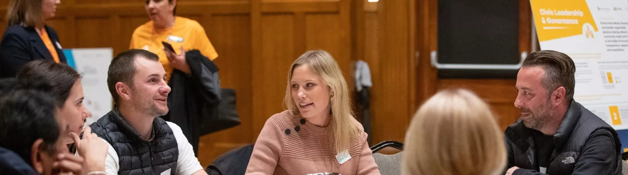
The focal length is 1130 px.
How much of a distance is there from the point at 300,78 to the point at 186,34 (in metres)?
3.04

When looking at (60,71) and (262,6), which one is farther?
(262,6)

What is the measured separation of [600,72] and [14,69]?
366cm

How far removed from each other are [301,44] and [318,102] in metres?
5.81

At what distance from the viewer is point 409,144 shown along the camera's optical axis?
320 cm

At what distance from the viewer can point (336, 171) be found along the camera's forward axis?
498 centimetres

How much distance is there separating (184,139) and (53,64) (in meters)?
1.13

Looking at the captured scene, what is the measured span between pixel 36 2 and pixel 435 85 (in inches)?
185

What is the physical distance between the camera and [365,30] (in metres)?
11.0

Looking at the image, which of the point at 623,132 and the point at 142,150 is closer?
the point at 142,150

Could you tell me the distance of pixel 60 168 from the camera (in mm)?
3418

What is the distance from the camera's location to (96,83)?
1007 cm

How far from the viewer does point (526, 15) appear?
33.0 feet

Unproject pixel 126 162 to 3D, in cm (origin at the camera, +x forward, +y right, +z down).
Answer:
(454, -75, 30)

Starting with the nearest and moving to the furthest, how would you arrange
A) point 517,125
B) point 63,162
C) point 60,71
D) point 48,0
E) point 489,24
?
point 63,162, point 60,71, point 517,125, point 48,0, point 489,24

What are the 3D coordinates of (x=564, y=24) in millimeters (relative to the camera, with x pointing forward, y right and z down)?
(7156, 1587, -400)

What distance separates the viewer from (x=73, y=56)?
10023mm

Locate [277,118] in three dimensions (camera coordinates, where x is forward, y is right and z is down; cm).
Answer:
(503, -16, 14)

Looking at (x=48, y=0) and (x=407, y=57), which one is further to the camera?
(x=407, y=57)

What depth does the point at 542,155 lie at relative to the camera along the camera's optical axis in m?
5.30

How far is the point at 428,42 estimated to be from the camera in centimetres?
1050

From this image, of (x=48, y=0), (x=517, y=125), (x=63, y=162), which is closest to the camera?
(x=63, y=162)

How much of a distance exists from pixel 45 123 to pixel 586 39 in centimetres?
483
